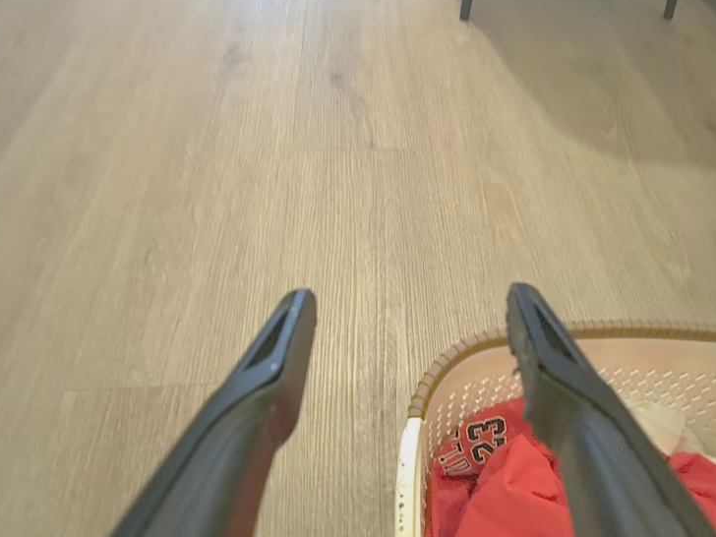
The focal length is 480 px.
How far off is pixel (155,101) from whoever took this picture? Reply in plain English.
Answer: The estimated depth of pixel (155,101) from the camera is 71.6 centimetres.
Estimate the distance between the camera and pixel (527,227). Reply in plain English.
Answer: Pixel (527,227) has a depth from the camera of 54.8 centimetres.
With pixel (468,383) as zero, what's the depth of pixel (234,59)? Reply in plain English.
Answer: The offset in depth of pixel (234,59) relative to pixel (468,383) is 41.8 centimetres.
How far off is pixel (371,386) from whoever took this picture? Reply in plain English.
Answer: The estimated depth of pixel (371,386) from the camera is 45.7 centimetres.
What's the depth to pixel (390,508)? Reply in plain English.
Answer: The estimated depth of pixel (390,508) from the camera is 39.6 centimetres.
What's the distance to pixel (63,238) from the camera position? Reply in plain English.
Answer: The depth of pixel (63,238) is 59.1 centimetres.
